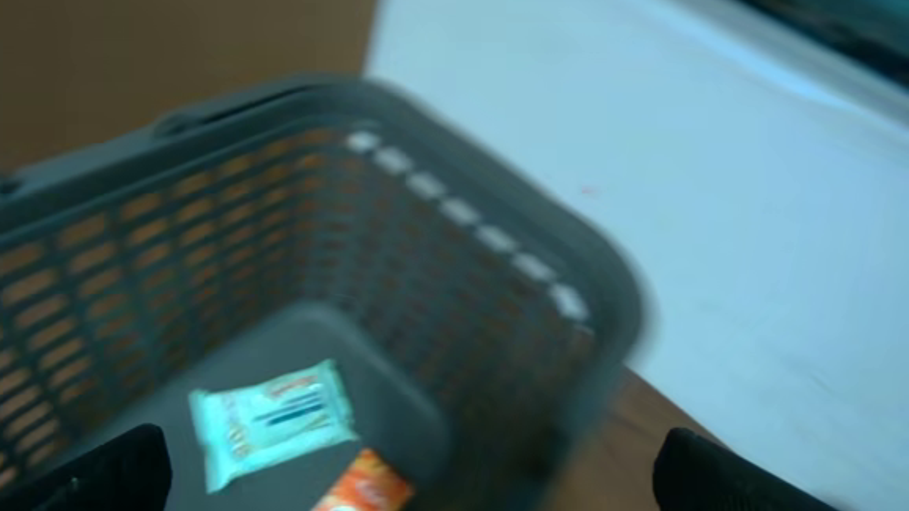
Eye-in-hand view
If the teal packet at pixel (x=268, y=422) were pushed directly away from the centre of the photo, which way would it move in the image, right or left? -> left
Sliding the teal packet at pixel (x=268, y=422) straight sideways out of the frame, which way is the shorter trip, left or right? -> left
